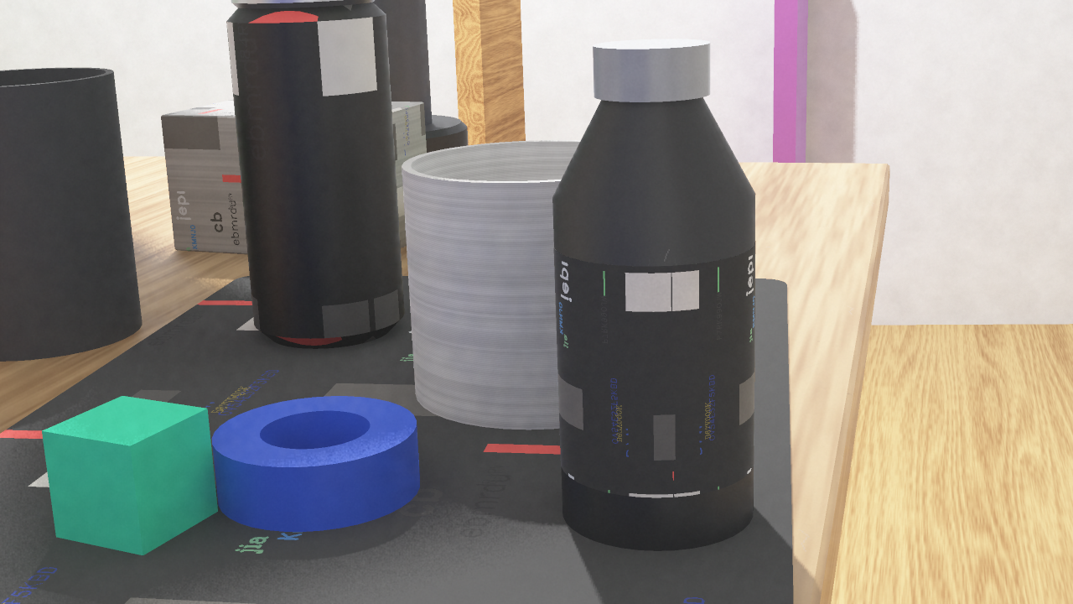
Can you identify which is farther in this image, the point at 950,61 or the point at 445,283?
the point at 950,61

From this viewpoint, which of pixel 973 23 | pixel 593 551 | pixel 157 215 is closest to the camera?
pixel 593 551

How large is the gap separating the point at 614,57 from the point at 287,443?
159mm

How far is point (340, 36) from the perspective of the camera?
515 mm

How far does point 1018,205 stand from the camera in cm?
319.1

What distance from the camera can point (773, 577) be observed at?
0.343 meters

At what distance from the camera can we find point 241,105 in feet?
1.738

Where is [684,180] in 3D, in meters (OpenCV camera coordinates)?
(0.036, -0.030, 0.339)

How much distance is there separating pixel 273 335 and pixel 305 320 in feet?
0.056

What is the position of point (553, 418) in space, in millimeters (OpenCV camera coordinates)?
(6, 38, 450)

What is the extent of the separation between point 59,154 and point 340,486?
0.235 metres

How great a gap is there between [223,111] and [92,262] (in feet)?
0.623

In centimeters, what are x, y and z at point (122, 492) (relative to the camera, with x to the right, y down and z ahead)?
(-11.0, 5.1, 36.6)

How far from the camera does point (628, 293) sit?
1.126 feet

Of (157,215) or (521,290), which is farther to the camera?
(157,215)

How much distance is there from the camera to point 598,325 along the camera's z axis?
34.9 cm

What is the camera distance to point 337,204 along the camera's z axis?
0.529 m

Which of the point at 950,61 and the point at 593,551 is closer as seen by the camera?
the point at 593,551

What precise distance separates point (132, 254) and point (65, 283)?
40mm

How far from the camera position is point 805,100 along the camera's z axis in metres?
3.117

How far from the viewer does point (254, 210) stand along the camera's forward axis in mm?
538

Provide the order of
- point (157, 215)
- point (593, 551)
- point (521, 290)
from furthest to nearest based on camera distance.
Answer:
1. point (157, 215)
2. point (521, 290)
3. point (593, 551)

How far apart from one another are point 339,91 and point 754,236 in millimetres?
217
